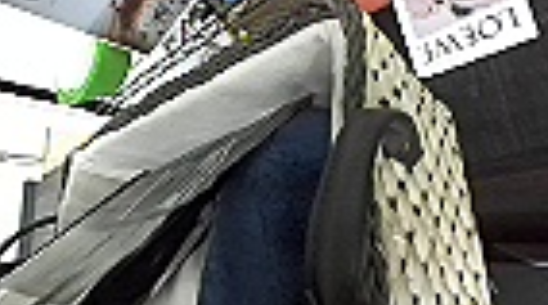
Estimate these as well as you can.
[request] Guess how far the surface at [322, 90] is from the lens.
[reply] 26.3 cm
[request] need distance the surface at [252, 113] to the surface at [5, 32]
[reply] 91.7 cm
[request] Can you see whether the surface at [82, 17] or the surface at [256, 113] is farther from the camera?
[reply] The surface at [82, 17]
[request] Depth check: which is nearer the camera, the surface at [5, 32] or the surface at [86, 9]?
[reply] The surface at [86, 9]
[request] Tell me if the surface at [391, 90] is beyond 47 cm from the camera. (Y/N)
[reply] N
